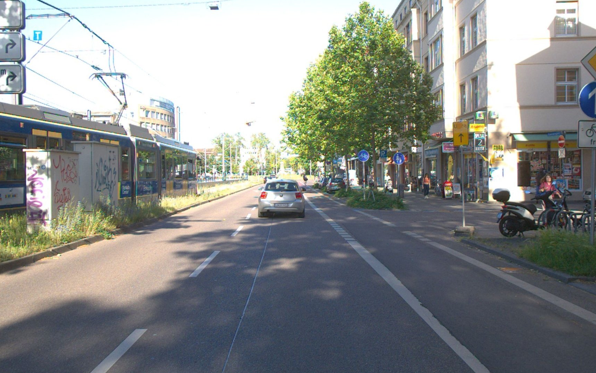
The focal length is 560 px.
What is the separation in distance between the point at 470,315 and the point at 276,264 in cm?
419

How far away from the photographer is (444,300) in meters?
7.02

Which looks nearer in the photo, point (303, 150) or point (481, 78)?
point (481, 78)

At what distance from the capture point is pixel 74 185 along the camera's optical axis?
1292 cm

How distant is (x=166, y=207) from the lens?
73.9 feet

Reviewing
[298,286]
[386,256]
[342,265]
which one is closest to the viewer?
[298,286]

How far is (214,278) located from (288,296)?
1.62 meters

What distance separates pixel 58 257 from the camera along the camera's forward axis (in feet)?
34.2

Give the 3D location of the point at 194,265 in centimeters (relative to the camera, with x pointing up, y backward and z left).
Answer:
(-128, -956, 175)

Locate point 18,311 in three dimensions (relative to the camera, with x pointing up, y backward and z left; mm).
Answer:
(-1308, -6222, 3082)

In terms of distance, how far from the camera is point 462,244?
516 inches

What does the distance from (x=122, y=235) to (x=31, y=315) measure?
28.5 ft

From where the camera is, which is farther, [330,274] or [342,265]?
[342,265]

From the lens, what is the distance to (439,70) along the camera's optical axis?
3695cm

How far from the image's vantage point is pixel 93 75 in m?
23.2

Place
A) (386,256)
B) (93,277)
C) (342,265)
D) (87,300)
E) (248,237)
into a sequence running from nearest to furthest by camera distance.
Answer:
(87,300)
(93,277)
(342,265)
(386,256)
(248,237)

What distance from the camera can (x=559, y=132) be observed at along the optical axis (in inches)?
1167

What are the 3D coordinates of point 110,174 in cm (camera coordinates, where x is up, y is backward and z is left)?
(31, -1541, 514)

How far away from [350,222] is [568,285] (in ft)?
38.0

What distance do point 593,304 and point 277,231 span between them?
995 cm

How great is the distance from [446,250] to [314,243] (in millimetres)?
2986

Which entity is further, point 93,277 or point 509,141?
point 509,141

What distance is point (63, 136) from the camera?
686 inches
